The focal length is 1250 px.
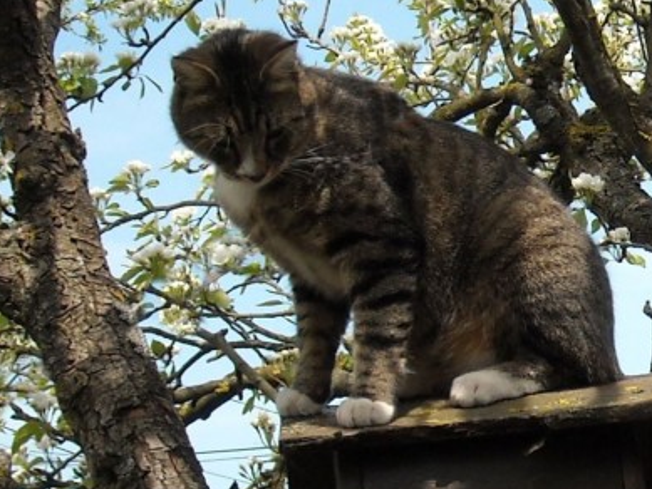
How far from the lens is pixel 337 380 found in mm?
3753

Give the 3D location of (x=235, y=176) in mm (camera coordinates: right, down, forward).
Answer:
(-268, -201, 3718)

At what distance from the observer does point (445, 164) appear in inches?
147

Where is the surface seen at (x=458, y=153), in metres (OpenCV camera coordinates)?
(0.40, -0.28, 3.78)

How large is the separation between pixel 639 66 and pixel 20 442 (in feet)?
12.9

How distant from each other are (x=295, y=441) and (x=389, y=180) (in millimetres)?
1101

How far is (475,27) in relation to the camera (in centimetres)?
550

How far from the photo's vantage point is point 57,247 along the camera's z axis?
3.16 m

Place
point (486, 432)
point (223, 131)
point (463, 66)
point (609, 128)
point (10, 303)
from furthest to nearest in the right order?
1. point (463, 66)
2. point (609, 128)
3. point (223, 131)
4. point (10, 303)
5. point (486, 432)

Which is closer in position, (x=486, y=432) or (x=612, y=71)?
(x=486, y=432)

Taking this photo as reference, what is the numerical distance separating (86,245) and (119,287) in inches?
5.4

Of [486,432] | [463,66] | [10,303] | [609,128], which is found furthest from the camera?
[463,66]

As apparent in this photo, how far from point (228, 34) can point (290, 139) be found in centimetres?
45

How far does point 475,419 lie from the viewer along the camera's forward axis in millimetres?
2580

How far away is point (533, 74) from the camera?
16.7 feet

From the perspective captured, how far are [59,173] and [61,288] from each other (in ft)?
1.14

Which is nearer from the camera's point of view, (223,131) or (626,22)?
(223,131)

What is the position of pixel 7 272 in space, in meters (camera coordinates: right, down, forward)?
(-0.79, 0.07, 3.13)

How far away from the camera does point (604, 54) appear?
14.1 feet

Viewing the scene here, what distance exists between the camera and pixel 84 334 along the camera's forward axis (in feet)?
9.97

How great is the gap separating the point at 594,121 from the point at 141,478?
2835 millimetres

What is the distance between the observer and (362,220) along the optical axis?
3.42 metres

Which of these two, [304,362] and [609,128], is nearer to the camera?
[304,362]
